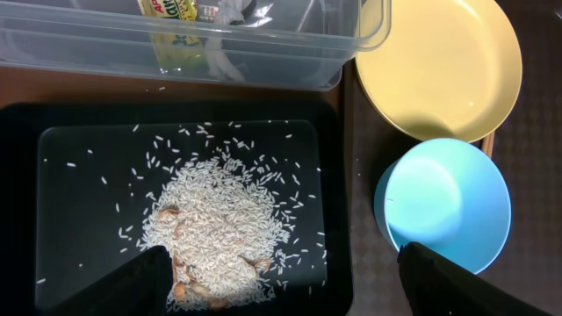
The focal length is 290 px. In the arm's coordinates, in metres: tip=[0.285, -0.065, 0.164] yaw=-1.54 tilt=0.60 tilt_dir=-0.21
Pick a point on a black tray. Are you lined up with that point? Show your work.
Black tray: pixel (36, 179)
Where the gripper would land if it went straight down: (251, 218)
Offset right in the image: about -0.183 m
Offset up in the image: about 0.032 m
Image right, in the arm's axes = (cos(yaw), sin(yaw)) = (cos(-1.54), sin(-1.54)) = (0.031, -1.000)
Image up, in the arm's axes = (-sin(yaw), cos(yaw)) = (1.000, 0.031)
Move = offset right * image right + offset up * image up = -0.183 * (0.031, -1.000) + 0.032 * (1.000, 0.031) = (0.026, 0.184) m
Target = tip + move = (0.285, -0.065) + (0.026, 0.184) = (0.311, 0.119) m
Distance to move = sqrt(0.026^2 + 0.184^2) = 0.186 m
Lined up (within 0.02 m)? 0.186 >= 0.02, so no
